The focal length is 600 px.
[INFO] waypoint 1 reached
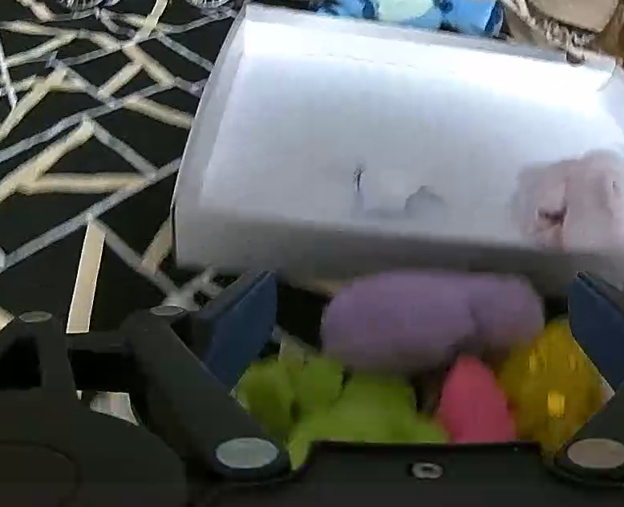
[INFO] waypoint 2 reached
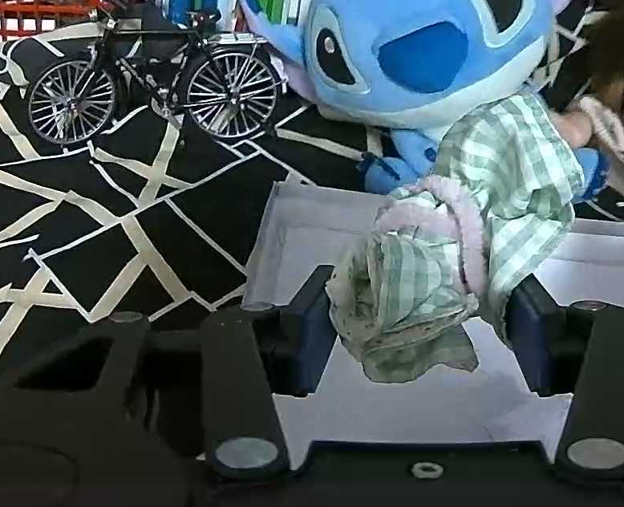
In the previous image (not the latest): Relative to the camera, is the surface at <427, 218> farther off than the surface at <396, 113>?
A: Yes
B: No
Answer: B: No
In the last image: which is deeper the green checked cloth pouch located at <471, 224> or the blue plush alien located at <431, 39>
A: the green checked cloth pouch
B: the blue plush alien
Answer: B: the blue plush alien
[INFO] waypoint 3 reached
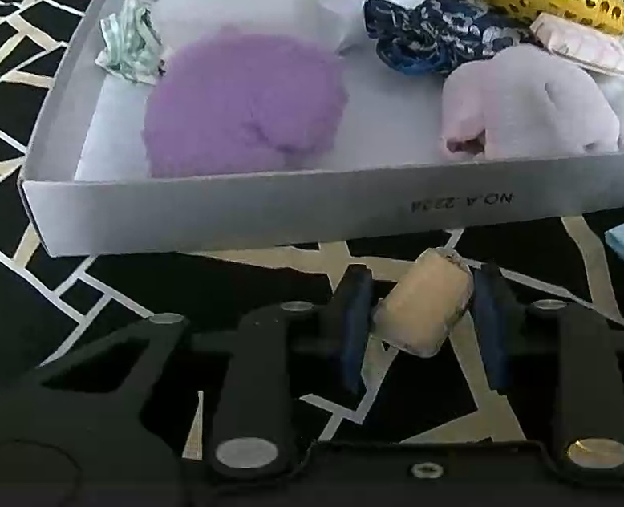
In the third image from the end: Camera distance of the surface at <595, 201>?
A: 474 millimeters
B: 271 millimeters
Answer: B: 271 millimeters
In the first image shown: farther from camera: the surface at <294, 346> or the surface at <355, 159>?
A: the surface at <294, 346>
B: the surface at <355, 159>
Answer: B: the surface at <355, 159>
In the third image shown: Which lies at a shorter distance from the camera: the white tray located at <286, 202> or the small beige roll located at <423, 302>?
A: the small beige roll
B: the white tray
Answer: A: the small beige roll
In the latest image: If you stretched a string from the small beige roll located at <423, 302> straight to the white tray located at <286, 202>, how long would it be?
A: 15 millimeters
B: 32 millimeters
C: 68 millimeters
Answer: C: 68 millimeters
